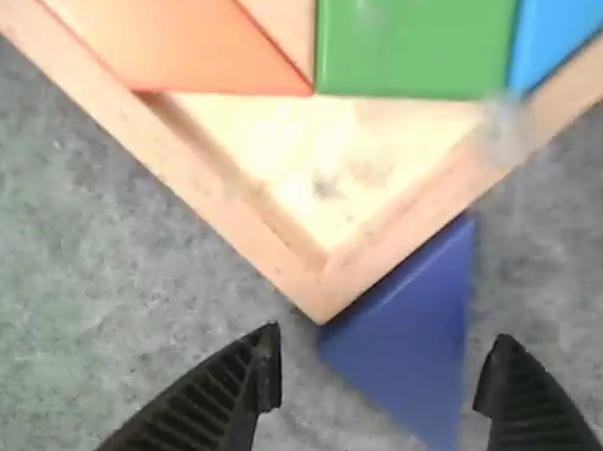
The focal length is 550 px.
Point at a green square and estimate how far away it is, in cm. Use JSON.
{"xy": [412, 33], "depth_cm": 9.8}
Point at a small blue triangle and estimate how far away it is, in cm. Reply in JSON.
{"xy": [395, 345], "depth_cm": 12.8}
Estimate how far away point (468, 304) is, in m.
0.13
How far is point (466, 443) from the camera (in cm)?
14.9
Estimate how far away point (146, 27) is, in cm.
9.9
